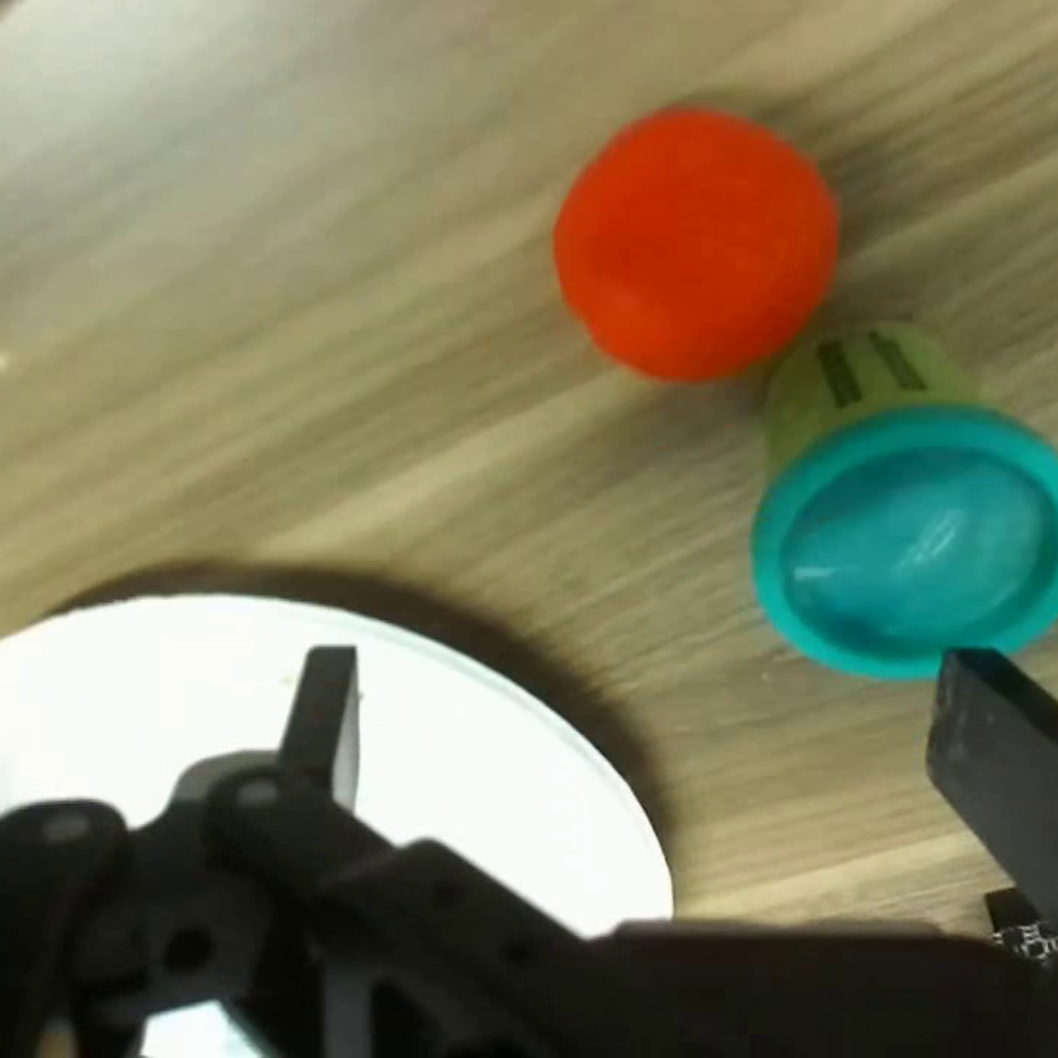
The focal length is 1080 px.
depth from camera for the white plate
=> Maybe 292mm.
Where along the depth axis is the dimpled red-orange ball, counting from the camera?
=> Somewhere near 163mm.
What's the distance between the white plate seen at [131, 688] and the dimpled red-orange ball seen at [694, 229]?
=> Best guess: 198mm.
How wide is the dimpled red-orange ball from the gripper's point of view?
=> About 44mm, judging by the image.
